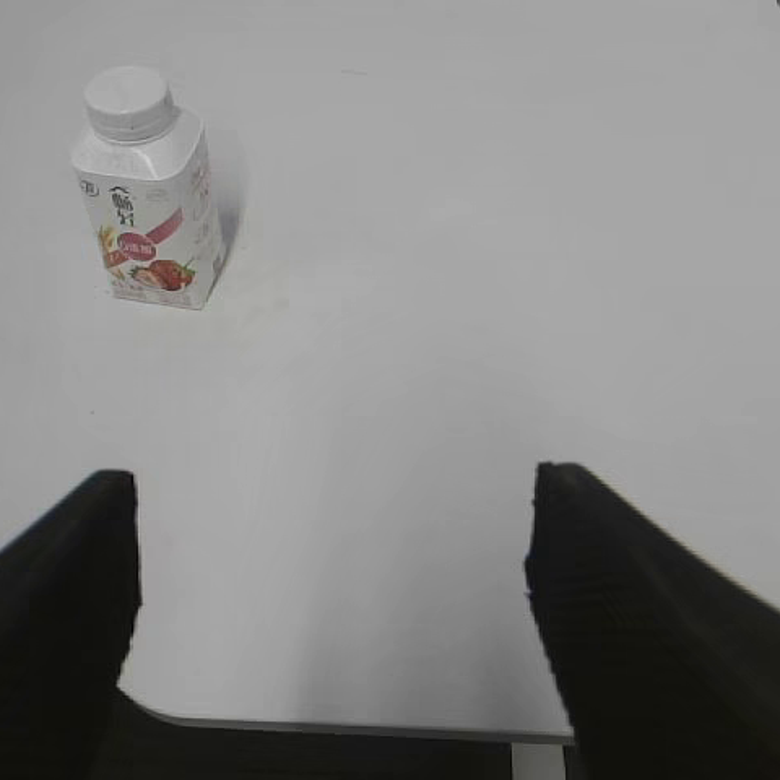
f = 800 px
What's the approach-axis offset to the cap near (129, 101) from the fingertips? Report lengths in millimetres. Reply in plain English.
Along the gripper's pointing direction, the cap near (129, 101) lies ahead of the fingertips by 279 millimetres.
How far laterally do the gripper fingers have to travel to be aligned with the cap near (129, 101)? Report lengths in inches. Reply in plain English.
With respect to the gripper tips, the lateral displacement of the cap near (129, 101) is 3 inches to the left.
